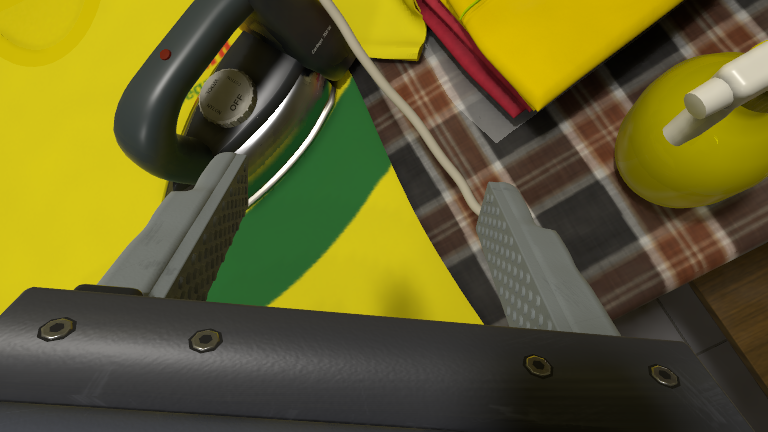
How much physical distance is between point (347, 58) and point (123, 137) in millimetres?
182

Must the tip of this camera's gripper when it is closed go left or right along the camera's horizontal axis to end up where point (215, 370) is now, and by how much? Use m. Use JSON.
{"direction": "left", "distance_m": 0.017}

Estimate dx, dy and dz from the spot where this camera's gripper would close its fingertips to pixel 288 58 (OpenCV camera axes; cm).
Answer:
(-6.8, -11.5, 20.1)

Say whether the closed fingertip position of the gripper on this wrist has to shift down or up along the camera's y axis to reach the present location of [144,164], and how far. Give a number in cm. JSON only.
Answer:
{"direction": "up", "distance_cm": 2.6}

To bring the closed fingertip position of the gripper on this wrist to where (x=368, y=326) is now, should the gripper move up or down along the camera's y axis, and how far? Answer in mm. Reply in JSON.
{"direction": "down", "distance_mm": 26}

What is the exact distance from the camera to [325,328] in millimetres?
74

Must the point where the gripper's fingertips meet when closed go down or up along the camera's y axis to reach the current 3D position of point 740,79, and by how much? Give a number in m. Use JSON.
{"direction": "up", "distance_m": 0.044}

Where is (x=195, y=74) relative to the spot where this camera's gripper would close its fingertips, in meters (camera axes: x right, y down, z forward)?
(-0.116, -0.083, 0.140)

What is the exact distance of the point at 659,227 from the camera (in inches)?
13.27

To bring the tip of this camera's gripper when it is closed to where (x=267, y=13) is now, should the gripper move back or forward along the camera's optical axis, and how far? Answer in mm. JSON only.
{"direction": "forward", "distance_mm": 153}

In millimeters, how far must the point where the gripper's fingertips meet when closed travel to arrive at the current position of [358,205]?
219

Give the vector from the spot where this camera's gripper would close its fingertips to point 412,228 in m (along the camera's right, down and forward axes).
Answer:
(0.028, 0.018, 0.207)

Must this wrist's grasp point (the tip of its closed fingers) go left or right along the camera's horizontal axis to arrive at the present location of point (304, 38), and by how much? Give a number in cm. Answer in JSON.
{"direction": "left", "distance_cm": 5.3}

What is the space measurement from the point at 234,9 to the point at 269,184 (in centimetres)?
14.2

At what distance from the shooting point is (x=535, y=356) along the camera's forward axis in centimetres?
7.4

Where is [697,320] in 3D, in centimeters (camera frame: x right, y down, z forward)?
(62.5, 20.8, 93.5)

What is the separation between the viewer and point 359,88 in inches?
16.00

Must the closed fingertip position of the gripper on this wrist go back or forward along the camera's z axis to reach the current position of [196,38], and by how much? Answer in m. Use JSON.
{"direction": "forward", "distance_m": 0.132}

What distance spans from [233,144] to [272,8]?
0.105m

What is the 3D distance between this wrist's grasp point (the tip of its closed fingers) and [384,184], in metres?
0.218
